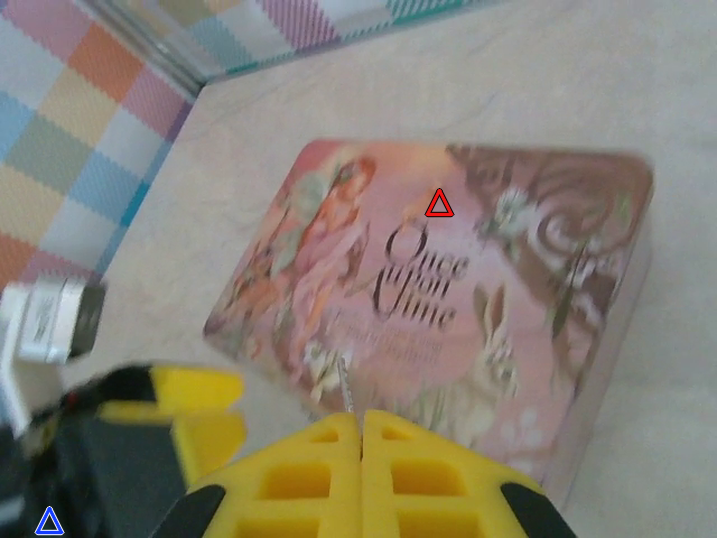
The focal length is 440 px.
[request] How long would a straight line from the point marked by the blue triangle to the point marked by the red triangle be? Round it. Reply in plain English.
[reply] Between the point marked by the blue triangle and the point marked by the red triangle, the distance is 24 cm.
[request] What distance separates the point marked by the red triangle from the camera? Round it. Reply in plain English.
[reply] Seen from the camera, the point marked by the red triangle lies at a depth of 26 cm.
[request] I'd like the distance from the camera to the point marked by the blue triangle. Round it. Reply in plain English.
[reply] The picture puts the point marked by the blue triangle at a depth of 19 cm.
